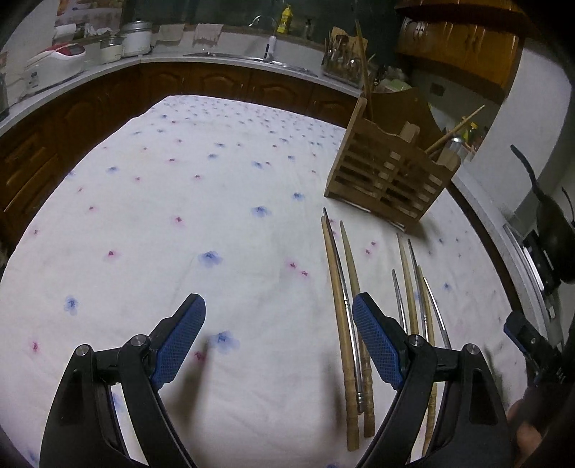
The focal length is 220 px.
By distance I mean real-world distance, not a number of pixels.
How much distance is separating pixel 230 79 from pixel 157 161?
106.1cm

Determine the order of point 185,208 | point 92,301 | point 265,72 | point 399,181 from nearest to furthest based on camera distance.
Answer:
point 92,301, point 185,208, point 399,181, point 265,72

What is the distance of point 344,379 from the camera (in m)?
0.138

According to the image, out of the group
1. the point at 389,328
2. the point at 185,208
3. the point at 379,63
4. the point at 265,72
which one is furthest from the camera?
the point at 379,63

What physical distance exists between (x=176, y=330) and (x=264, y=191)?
0.202 metres

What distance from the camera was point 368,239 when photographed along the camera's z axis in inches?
9.81

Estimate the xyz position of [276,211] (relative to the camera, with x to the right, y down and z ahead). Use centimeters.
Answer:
(-0.1, -2.7, 24.0)

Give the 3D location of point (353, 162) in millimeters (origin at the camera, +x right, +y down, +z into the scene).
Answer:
(91, -89, 244)

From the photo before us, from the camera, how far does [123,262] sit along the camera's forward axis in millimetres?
152

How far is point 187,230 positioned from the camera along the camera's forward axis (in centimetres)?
19.3

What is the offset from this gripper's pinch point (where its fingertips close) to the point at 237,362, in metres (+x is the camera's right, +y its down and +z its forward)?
(-0.027, 0.050, 0.001)

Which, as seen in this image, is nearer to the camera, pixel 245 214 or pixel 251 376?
pixel 251 376

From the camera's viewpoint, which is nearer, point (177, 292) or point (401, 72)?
point (177, 292)

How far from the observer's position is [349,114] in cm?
111.7

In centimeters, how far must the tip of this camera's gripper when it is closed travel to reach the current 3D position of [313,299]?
6.2

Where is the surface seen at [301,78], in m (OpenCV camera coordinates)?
(0.134, -0.853, 0.976)

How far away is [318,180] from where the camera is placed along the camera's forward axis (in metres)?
0.306

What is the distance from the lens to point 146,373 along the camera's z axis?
0.055m

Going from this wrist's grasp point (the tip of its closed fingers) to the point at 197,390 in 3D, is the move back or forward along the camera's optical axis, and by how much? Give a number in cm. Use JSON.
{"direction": "back", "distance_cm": 2.0}

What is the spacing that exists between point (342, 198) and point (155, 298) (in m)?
0.249

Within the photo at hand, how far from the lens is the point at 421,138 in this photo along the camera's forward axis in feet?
0.781

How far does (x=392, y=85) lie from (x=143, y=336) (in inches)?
74.55

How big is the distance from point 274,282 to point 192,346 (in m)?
0.083

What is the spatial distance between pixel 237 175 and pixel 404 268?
23.3cm

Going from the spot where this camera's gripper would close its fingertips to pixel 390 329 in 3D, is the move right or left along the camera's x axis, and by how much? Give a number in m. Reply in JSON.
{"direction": "right", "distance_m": 0.048}

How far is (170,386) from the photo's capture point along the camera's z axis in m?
0.107

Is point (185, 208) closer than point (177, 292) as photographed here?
No
